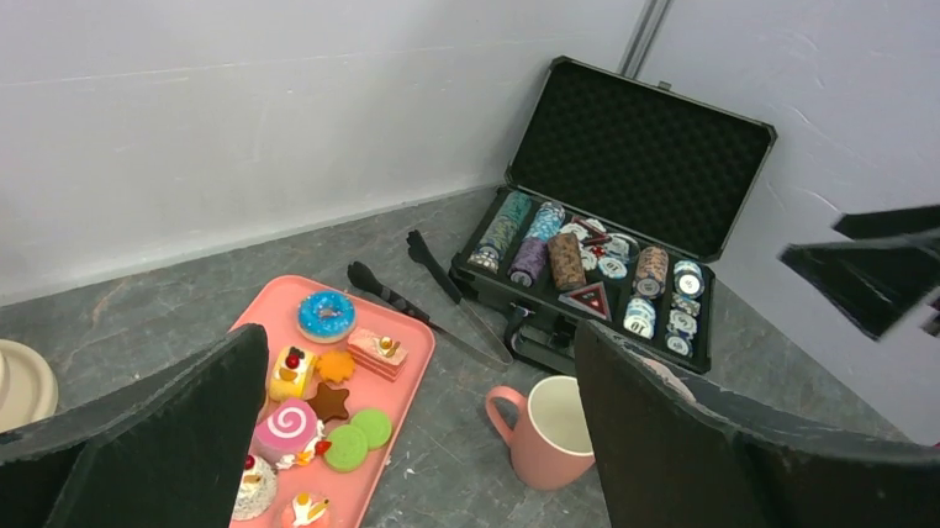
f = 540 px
Input: whats closer to the camera the blue donut near <327, 310> or the pink swirl pastry near <284, 433>
Output: The pink swirl pastry is closer to the camera.
Input: gripper aperture needed for the blue donut near <327, 310>?
Output: The blue donut near <327, 310>: about 6.3 cm.
Input: I want to know how far the pink tray near <349, 487> is from the camera.
Output: I'd estimate 50.6 cm.
Input: Find the true width of the pink swirl pastry near <284, 433>.
Output: Close to 5.9 cm.
